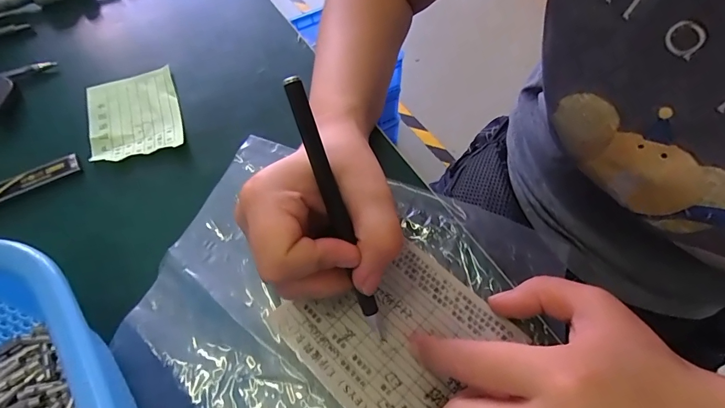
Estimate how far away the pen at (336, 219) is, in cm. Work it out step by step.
Edges: (290, 76), (381, 339)
Actual span parallel to the image plane ≈ 13.8 cm
Span in the image = √((381 - 290)² + (339 - 76)²) = 278 px
Focal length ≈ 410 px
Depth = focal length · actual span / span in the image = 410 · 13.8 / 278 = 20.4 cm
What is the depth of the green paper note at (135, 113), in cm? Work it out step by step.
Edges: (88, 128), (179, 105)
Actual span parallel to the image plane ≈ 7.0 cm
Span in the image = √((179 - 88)² + (128 - 105)²) = 94 px
Depth = focal length · actual span / span in the image = 410 · 7.0 / 94 = 30.5 cm
